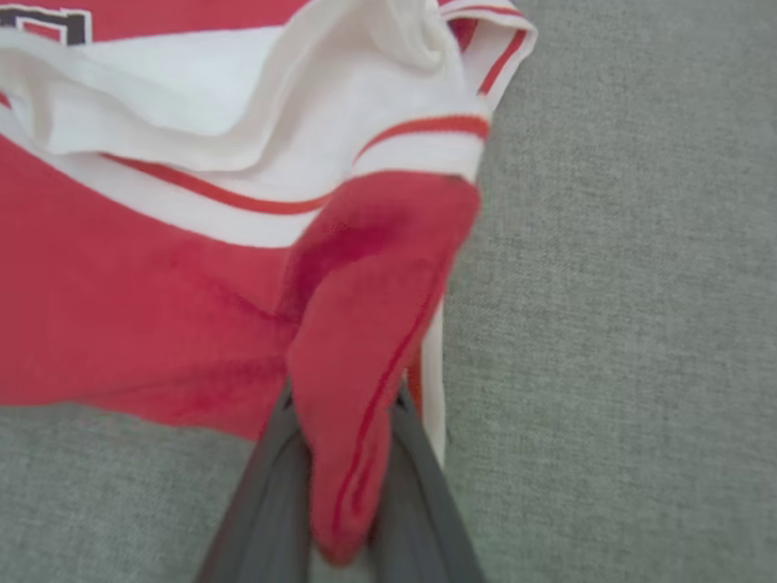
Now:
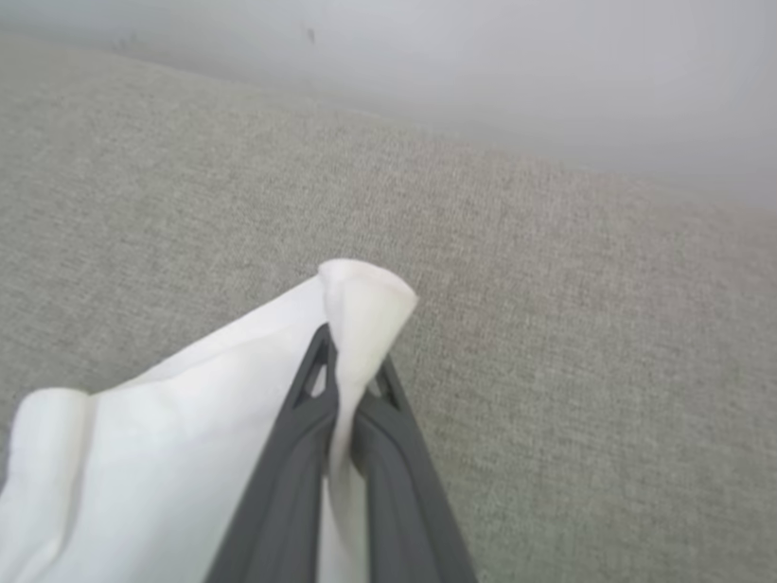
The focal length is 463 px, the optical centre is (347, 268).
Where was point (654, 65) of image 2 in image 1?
out of view
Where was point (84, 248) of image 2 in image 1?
out of view
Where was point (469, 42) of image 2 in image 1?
out of view
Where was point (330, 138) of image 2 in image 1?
out of view
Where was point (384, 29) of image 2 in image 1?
out of view
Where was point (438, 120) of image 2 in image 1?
out of view
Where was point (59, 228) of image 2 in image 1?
out of view
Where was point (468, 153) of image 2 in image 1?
out of view
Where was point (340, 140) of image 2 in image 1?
out of view
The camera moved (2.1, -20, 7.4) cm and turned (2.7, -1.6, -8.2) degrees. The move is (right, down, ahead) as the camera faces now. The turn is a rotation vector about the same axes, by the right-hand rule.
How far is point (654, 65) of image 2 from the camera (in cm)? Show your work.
Match in image 1: out of view, so can't triangulate
Depth ≈ 28.6 cm
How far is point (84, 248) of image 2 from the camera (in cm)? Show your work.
Match in image 1: out of view, so can't triangulate
Depth ≈ 16.1 cm
